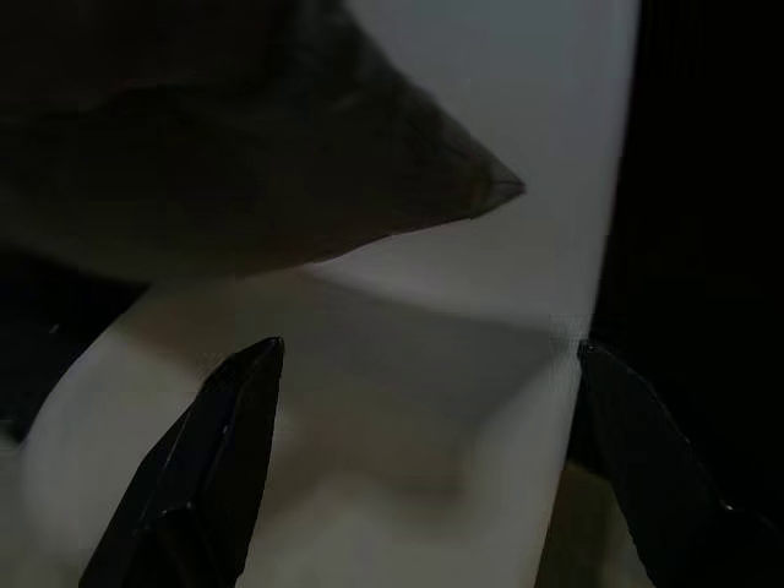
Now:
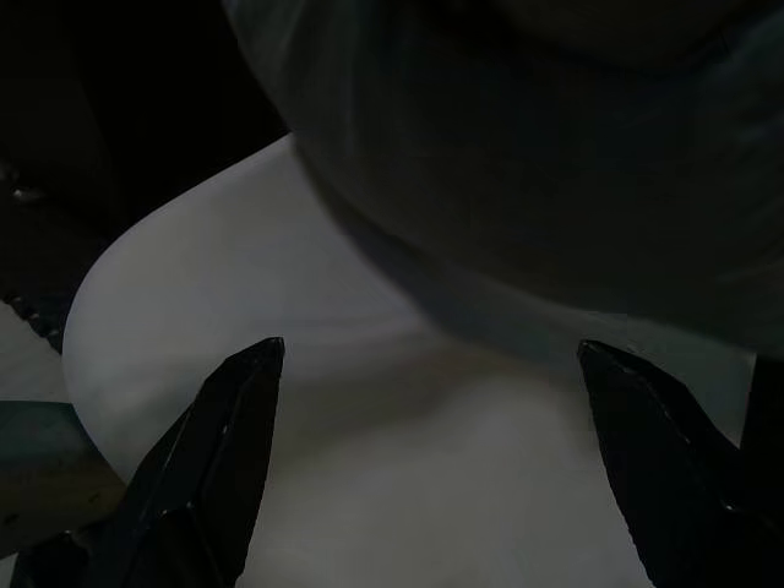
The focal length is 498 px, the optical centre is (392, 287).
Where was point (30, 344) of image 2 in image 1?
out of view
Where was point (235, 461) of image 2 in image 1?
on the gripper
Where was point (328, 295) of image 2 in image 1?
hidden
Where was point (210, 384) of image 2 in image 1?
on the gripper
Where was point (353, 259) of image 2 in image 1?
hidden
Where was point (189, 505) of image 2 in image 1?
on the gripper
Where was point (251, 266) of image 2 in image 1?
[177, 399]
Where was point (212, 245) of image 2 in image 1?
[141, 385]
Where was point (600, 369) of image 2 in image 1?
on the gripper
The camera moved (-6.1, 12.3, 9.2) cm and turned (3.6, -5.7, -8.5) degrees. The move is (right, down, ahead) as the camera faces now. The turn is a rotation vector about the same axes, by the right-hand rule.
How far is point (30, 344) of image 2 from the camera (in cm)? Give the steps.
Same point in image 1: out of view, so can't triangulate
Depth by eye ≈ 80.6 cm
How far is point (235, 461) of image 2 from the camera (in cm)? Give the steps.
Same point in image 1: it moves with the camera, so can't triangulate
Depth by eye ≈ 8.0 cm
